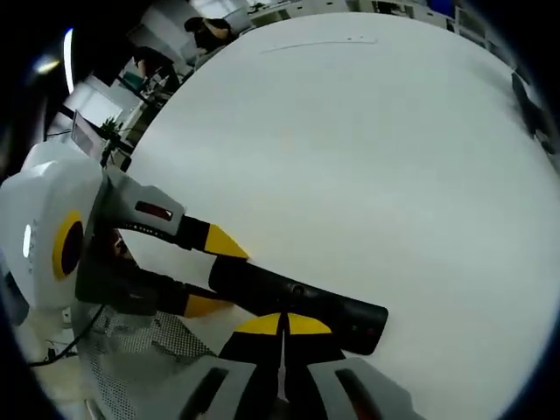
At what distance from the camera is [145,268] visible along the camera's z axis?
236mm

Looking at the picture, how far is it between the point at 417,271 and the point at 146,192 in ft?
0.664

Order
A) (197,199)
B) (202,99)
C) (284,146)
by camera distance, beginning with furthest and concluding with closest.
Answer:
(202,99), (197,199), (284,146)

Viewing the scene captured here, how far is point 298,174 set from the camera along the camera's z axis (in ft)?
0.558

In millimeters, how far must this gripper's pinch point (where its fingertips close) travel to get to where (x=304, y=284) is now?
13

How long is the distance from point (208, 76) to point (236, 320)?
64.3cm

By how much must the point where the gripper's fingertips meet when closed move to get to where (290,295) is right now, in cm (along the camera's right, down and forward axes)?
(-0.5, -0.3, 0.3)

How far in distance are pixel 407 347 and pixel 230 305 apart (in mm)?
159

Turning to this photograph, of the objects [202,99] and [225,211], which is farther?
[202,99]

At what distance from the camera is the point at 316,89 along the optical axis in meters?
0.199

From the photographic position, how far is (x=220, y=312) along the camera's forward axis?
16.1 centimetres

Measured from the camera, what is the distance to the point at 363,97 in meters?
0.167

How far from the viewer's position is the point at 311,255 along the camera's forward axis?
14.5cm

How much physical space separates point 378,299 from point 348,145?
0.139m

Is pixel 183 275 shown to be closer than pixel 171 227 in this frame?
No

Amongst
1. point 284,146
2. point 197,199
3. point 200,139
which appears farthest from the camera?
point 200,139

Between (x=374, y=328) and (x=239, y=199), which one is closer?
(x=374, y=328)

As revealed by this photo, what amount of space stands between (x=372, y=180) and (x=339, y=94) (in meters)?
0.132

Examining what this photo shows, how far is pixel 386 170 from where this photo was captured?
138 mm

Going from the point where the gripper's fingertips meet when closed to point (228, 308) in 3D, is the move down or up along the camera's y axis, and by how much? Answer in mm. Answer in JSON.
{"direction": "down", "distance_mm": 24}

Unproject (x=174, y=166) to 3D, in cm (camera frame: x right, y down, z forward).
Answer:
(-19.1, -10.4, 27.7)

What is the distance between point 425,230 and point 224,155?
239mm

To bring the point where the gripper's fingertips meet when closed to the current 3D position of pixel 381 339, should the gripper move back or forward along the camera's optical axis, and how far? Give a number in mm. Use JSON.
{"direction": "back", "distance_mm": 24}

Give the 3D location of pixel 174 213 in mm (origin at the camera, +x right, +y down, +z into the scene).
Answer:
(-75, -8, 113)

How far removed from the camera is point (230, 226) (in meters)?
0.184

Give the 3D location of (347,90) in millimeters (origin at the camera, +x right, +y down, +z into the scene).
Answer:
(85, -173, 179)

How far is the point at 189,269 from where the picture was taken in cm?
19.3
